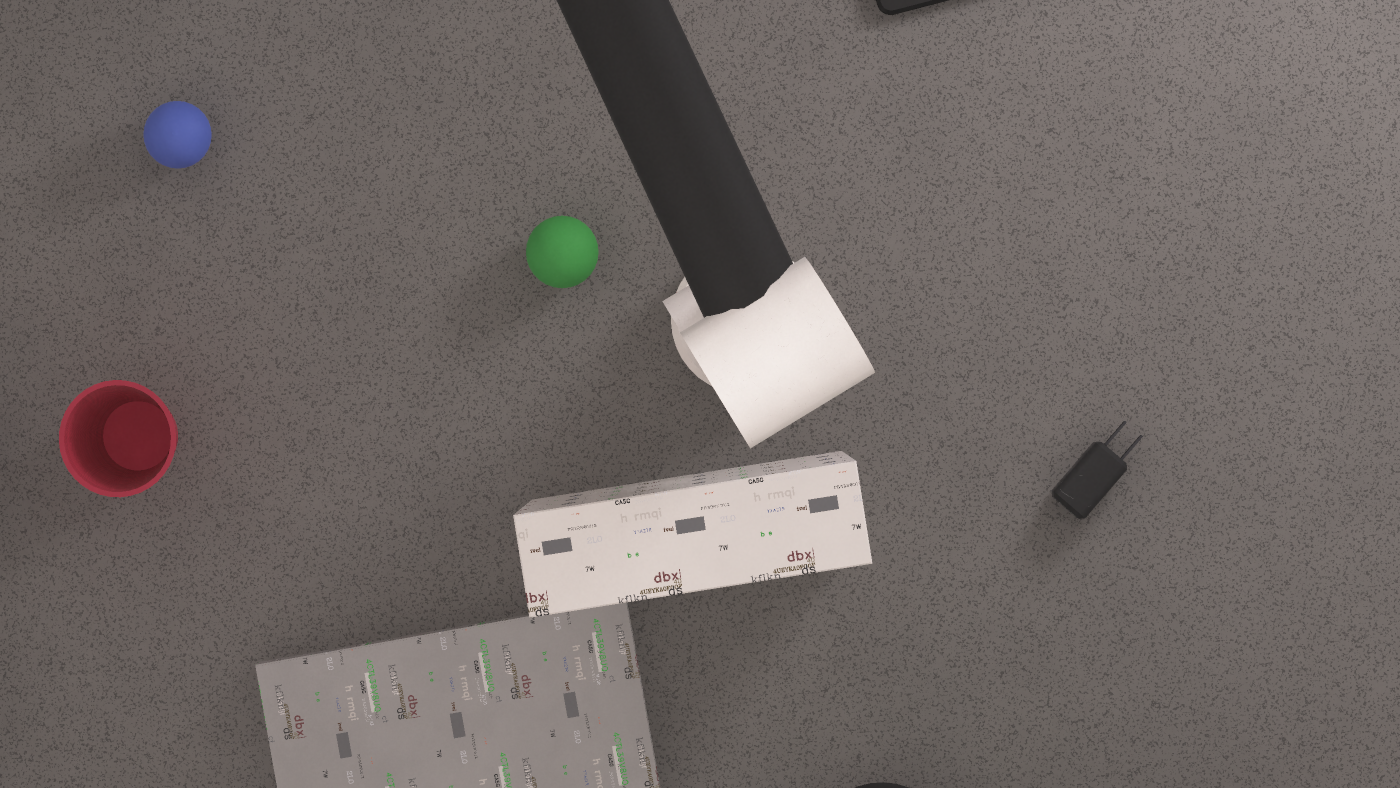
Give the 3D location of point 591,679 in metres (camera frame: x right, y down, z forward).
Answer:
(-0.064, 0.168, 2.759)

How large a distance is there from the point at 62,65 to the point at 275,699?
1.302 ft

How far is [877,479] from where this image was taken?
9.138 feet

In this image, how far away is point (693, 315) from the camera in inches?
104.82

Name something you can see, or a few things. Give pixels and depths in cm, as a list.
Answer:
- box (692, 533): 251.1 cm
- cup (117, 438): 278.1 cm

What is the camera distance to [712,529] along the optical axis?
8.237ft

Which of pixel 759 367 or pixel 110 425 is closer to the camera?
pixel 759 367

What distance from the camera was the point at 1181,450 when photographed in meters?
2.785

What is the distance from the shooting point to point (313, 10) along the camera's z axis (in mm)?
2783

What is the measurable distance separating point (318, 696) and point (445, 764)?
0.278 feet

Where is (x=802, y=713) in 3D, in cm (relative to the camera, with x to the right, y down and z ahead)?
(6.1, 19.0, 278.6)

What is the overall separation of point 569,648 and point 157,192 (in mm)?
365

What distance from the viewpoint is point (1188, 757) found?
278.6 centimetres

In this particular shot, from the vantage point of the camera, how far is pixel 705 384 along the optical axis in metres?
2.785

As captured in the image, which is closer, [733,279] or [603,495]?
[733,279]

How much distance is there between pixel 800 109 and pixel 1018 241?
151 millimetres

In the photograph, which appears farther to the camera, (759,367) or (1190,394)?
(1190,394)

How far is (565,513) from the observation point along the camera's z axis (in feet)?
8.237
